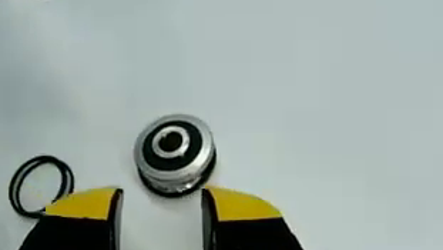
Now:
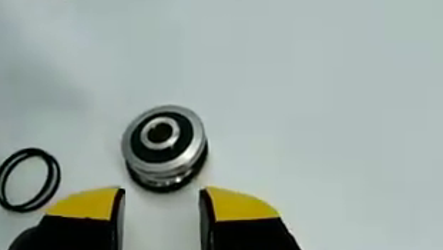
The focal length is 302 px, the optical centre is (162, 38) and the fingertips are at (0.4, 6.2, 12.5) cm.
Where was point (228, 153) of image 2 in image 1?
[235, 159]
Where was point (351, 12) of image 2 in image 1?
[353, 15]
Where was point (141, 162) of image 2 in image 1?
[153, 169]
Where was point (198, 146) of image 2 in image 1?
[207, 154]
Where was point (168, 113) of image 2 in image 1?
[178, 122]
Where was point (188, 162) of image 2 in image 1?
[198, 170]
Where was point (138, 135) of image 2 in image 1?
[150, 143]
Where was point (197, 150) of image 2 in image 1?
[206, 158]
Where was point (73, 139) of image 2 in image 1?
[82, 144]
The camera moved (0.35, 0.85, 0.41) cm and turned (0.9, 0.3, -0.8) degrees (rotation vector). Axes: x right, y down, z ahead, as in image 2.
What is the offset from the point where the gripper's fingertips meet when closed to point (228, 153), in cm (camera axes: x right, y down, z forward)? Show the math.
Same point in image 1: (235, 159)
Lens distortion: too large to triangulate
Depth ≈ 14.4 cm
Right of the camera ≈ 3.4 cm
Down from the camera ≈ 5.9 cm
Offset = (right, down, depth) − fingertips = (3.4, 5.9, 14.4) − (0.4, 6.2, 12.5) = (3.0, -0.3, 1.9) cm
If I closed now, would that point be between the fingertips? no
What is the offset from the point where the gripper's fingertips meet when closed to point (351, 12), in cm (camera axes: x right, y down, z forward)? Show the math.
Same point in image 1: (353, 15)
Lens distortion: too large to triangulate
Depth ≈ 21.2 cm
Right of the camera ≈ 15.5 cm
Down from the camera ≈ -2.2 cm
Offset = (right, down, depth) − fingertips = (15.5, -2.2, 21.2) − (0.4, 6.2, 12.5) = (15.1, -8.4, 8.7) cm
If I closed now, would that point be between the fingertips? no
